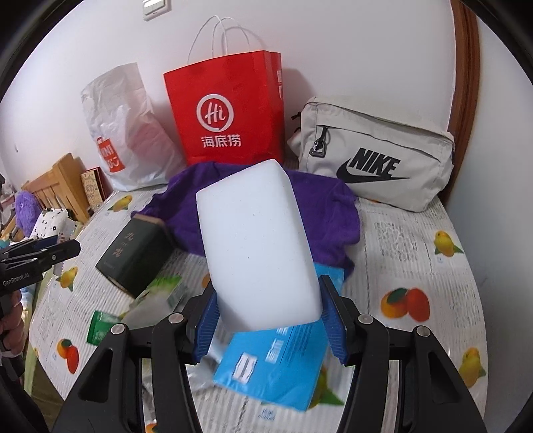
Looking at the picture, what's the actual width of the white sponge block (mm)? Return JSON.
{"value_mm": 52}
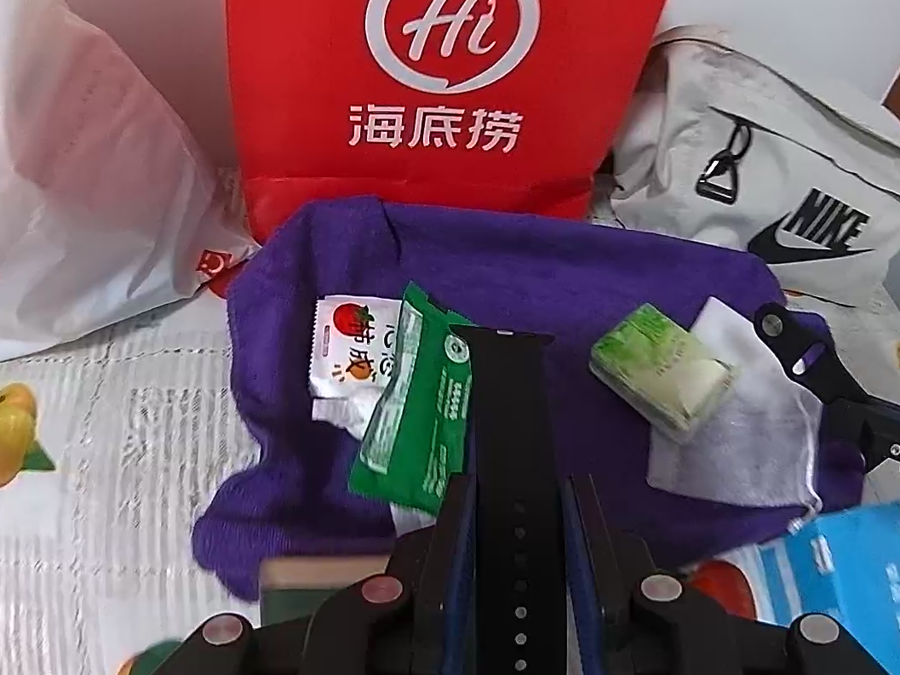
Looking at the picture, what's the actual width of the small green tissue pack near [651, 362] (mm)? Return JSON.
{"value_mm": 72}
